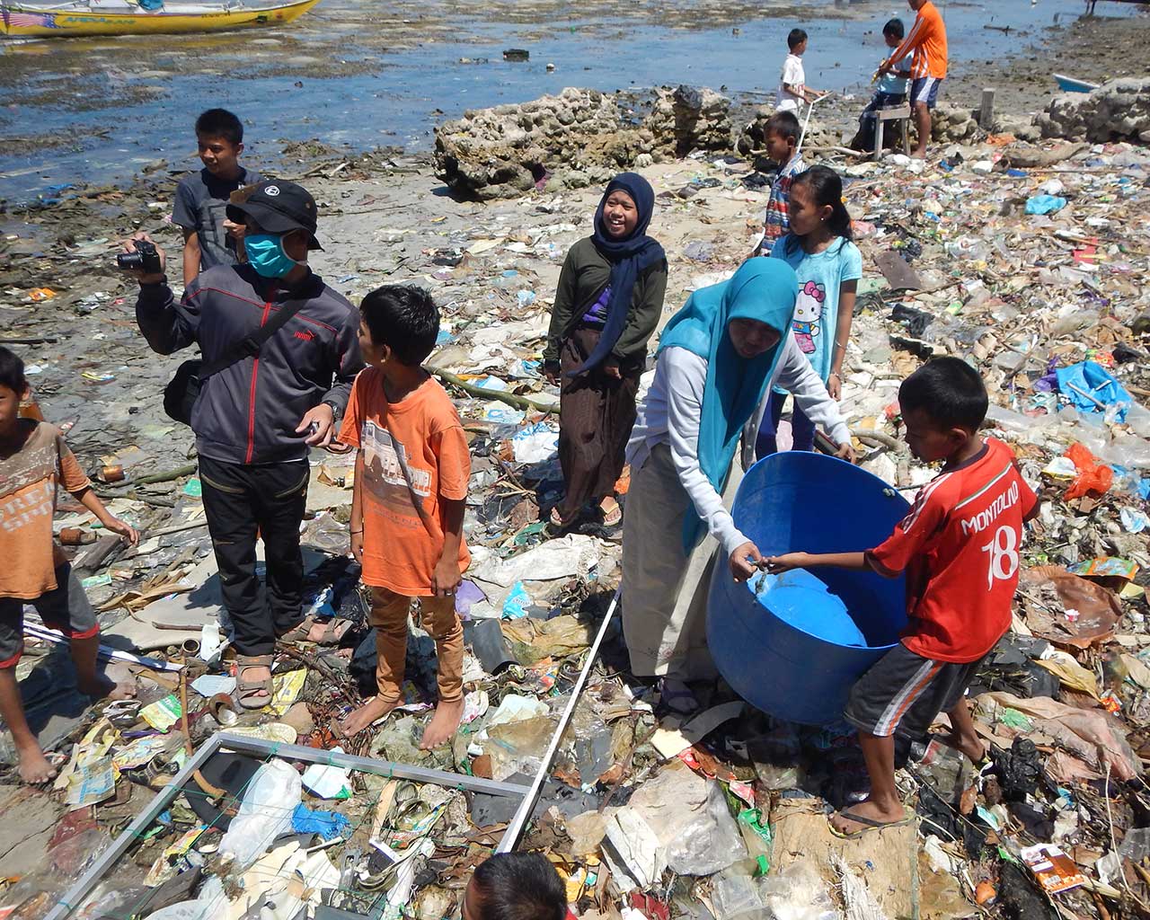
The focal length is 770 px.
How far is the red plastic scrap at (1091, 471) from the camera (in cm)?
425.0
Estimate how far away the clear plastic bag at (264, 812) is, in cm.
262.7
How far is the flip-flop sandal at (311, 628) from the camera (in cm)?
344.3
